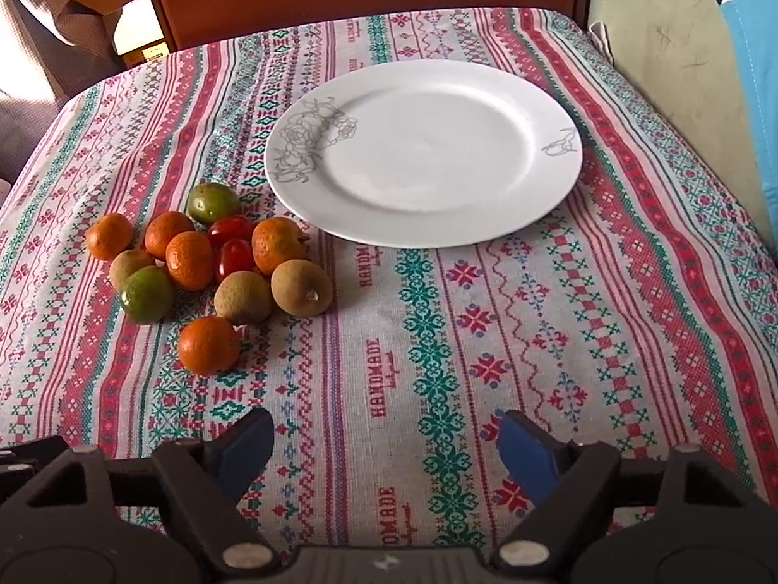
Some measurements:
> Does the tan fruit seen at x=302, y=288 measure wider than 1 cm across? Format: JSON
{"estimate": true}
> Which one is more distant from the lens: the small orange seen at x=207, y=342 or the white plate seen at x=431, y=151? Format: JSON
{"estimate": "white plate"}
